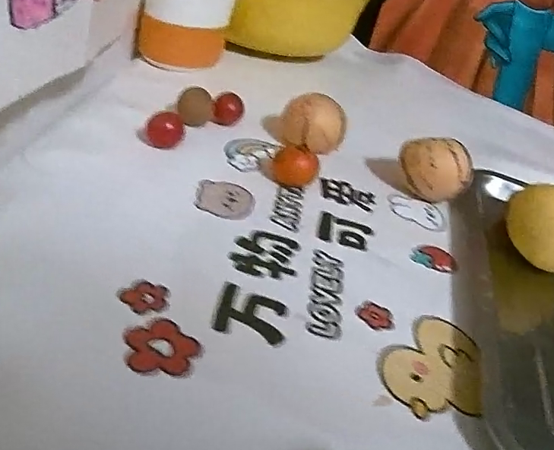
- I need to know: is the point at 534,236 nearer the camera than the point at 90,262 is?
[A] Yes
[B] No
- B
- i need the depth for the point at 248,393
[A] 21 cm
[B] 44 cm
[C] 10 cm
- A
- i need the depth for the point at 282,160
[A] 19 cm
[B] 61 cm
[C] 11 cm
[D] 34 cm
- D
- Can you tell how far the point at 517,241 is from the camera?
[A] 54 cm
[B] 34 cm
- B
- the camera and the point at 134,82 more than 26 cm apart?
[A] Yes
[B] No
- A
- How far away does the point at 147,259 sit from the point where this was shot?
[A] 167 cm
[B] 26 cm
[C] 90 cm
[D] 48 cm
- B
- If I drew a straight line from the point at 134,82 to the point at 282,160, how long would it be?
[A] 53 cm
[B] 30 cm
[C] 17 cm
[D] 10 cm
- C
